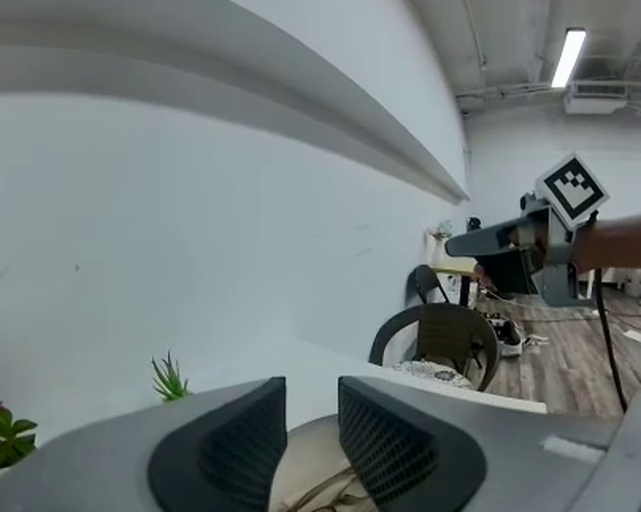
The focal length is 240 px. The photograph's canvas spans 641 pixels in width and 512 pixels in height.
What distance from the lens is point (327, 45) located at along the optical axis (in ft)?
1.666

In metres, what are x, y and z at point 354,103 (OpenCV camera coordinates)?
(0.120, -0.525, 0.745)

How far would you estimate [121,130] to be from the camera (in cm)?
31.8

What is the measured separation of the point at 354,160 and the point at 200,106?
0.632 m

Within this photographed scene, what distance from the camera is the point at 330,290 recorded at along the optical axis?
0.820 meters

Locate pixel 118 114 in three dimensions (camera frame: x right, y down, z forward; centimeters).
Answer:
(-35.5, -25.4, 31.0)

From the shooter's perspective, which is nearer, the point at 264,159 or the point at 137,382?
the point at 137,382

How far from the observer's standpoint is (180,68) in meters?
0.384

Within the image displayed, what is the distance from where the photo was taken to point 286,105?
0.627m

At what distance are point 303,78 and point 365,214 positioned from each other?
58.1cm

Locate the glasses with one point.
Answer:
(321, 509)

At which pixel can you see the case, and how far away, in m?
(316, 452), 0.272 m

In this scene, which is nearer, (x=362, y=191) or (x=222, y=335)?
(x=222, y=335)

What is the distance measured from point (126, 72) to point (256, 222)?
16.71 inches

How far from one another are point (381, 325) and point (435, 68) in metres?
2.467

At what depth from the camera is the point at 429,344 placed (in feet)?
3.594

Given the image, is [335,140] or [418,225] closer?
[335,140]

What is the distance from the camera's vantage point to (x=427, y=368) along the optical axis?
1019 mm

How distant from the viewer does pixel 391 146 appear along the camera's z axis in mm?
1212
